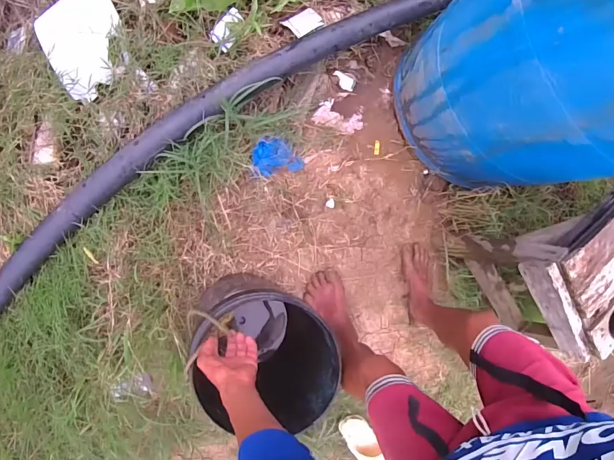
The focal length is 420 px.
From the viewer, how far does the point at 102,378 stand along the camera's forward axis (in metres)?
0.874

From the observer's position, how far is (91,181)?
0.922 meters

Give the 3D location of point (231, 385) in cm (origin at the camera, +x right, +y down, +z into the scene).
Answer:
(-13.5, 24.6, 64.4)

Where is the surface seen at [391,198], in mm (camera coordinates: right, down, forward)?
(248, -94, 1215)

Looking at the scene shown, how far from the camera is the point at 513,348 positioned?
2.065 ft

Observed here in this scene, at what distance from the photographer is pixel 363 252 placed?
1.180m

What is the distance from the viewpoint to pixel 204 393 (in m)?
0.747

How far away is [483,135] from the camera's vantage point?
0.829 m

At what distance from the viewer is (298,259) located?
1.155m

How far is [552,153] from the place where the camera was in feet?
2.484

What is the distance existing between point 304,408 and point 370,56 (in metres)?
0.962

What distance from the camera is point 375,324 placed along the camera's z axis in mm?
1209

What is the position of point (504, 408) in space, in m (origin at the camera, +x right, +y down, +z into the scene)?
(0.282, 0.280, 0.545)

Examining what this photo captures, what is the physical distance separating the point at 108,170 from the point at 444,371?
1174 mm
